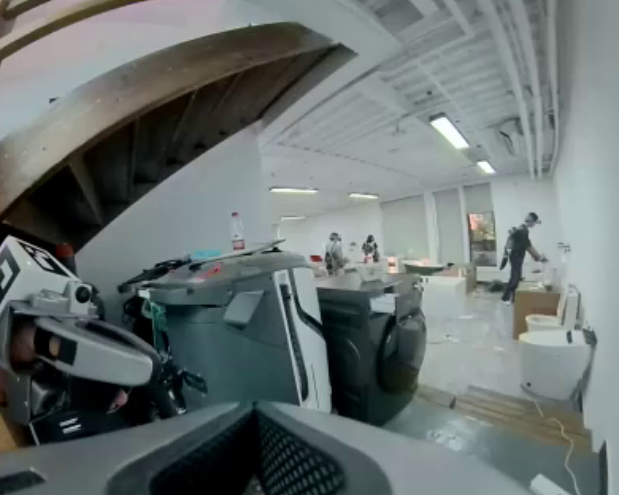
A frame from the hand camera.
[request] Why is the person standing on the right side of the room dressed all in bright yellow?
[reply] The person on the right is not in bright yellow; their clothes are dark.
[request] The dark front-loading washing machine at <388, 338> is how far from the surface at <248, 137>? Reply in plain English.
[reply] Looks like 2.24 metres.
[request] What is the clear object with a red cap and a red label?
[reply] It is a plastic bottle.
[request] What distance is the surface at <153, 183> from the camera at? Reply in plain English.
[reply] The surface at <153, 183> sits about 1.65 metres away.
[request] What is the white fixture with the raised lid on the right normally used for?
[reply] It is a toilet, which is normally used for disposing of human waste.
